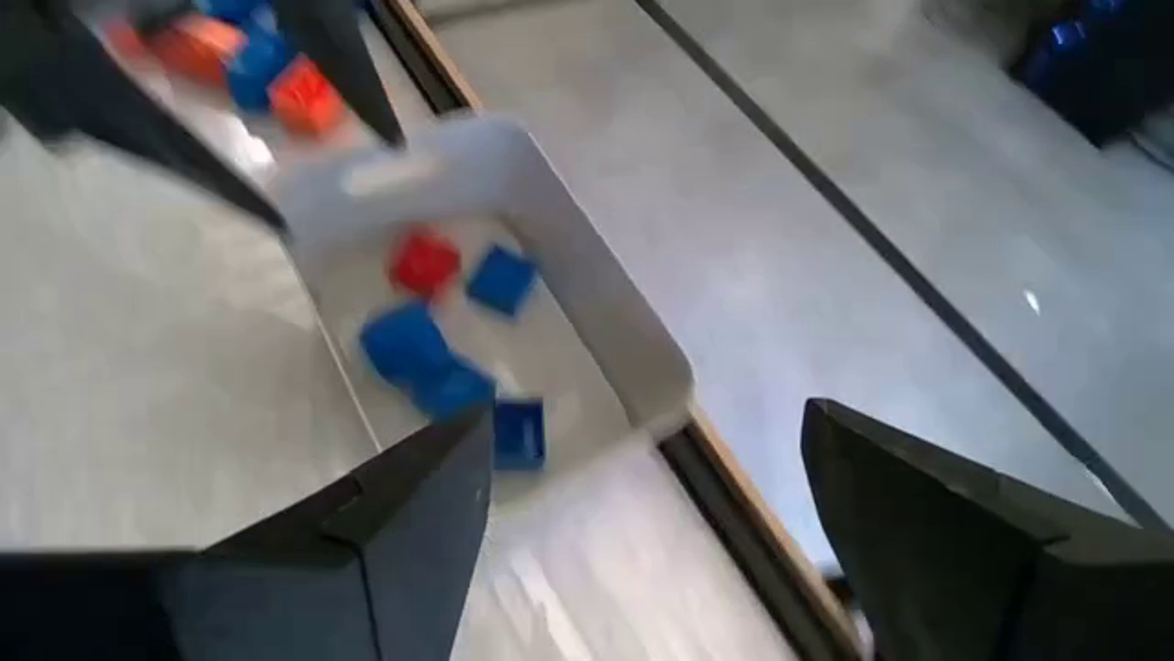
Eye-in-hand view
Prompt: How wide must the gripper open to fit around the blue block at (499,285) (centimetres)?
Response: 3.2

Prompt: What width must the gripper clear to close on the red block at (426,257) (centimetres)?
Response: 3.6

